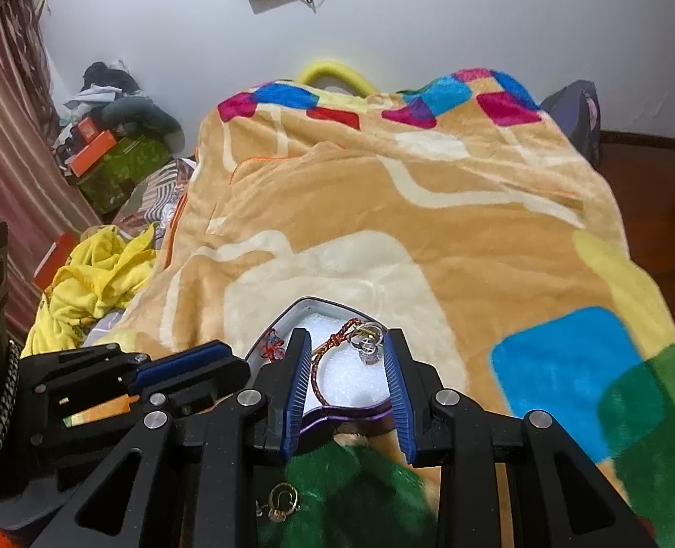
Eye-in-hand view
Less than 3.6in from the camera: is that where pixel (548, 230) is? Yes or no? No
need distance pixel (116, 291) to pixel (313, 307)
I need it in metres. 0.486
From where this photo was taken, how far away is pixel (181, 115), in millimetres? 1411
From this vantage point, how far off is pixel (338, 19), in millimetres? 972
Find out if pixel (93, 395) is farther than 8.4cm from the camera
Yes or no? Yes
